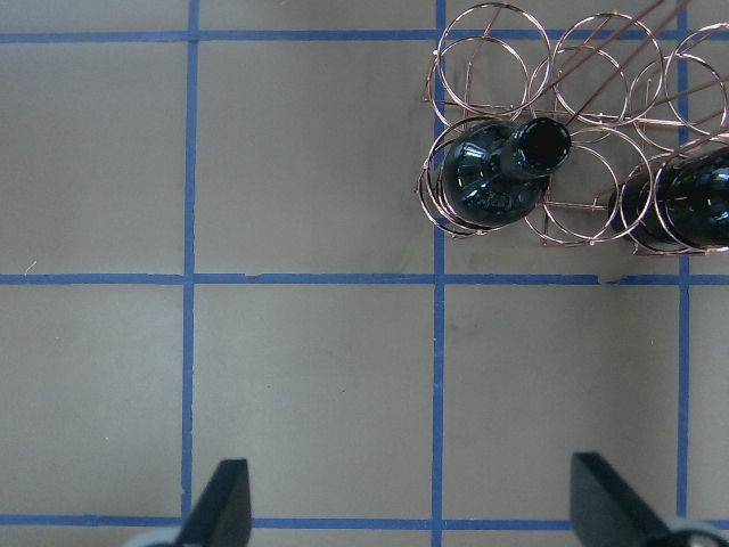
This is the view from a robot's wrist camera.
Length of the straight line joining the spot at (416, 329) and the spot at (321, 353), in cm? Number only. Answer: 9.5
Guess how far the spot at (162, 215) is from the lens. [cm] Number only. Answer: 51.6
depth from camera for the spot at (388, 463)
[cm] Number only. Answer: 51.4
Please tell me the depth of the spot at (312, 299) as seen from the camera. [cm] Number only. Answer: 51.5
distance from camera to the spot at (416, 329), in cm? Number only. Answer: 51.4
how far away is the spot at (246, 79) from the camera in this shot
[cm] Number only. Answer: 51.6
